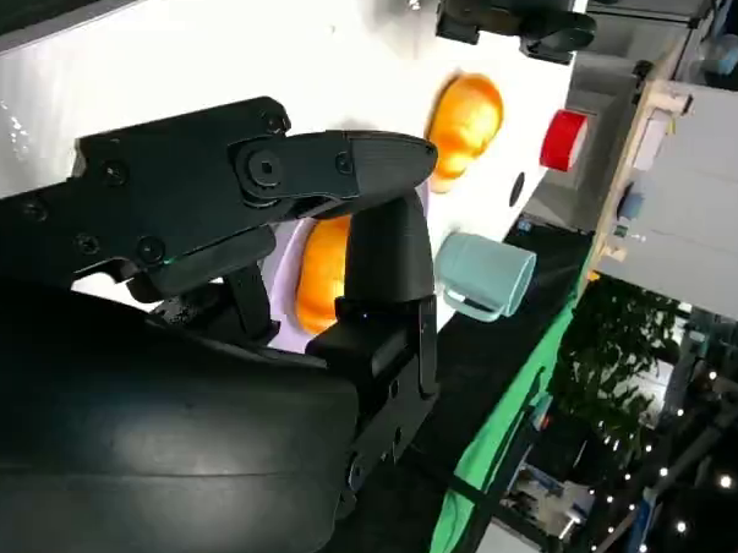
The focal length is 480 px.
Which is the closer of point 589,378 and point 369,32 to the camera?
point 369,32

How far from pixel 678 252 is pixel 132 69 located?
8.476 ft

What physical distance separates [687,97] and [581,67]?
0.423 meters

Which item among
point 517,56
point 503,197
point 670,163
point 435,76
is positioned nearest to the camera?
point 435,76

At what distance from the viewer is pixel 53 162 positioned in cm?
16.8

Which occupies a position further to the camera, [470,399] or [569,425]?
[569,425]

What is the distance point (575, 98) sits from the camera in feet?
6.850

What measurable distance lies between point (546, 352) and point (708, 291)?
5.472 ft

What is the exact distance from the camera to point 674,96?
1.889m

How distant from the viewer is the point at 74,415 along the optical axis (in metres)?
0.050

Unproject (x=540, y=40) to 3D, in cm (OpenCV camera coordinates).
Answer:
(9.5, -13.1, 26.6)

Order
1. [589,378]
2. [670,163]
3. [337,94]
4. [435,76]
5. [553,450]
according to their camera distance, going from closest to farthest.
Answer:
[337,94]
[435,76]
[670,163]
[553,450]
[589,378]

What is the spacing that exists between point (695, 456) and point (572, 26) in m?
5.140

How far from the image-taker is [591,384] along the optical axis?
12.196ft

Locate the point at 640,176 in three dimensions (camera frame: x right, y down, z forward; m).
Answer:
(1.204, -0.443, 2.124)

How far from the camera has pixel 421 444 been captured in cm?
88.9

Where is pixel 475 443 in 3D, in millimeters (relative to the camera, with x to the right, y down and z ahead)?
(198, 313, 894)

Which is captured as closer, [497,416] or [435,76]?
[435,76]

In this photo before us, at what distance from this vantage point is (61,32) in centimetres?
15.4

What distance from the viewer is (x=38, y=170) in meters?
0.165

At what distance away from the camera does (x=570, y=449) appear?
3.105m

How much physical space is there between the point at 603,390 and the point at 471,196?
373.7 cm

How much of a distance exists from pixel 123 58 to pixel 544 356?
1.121m
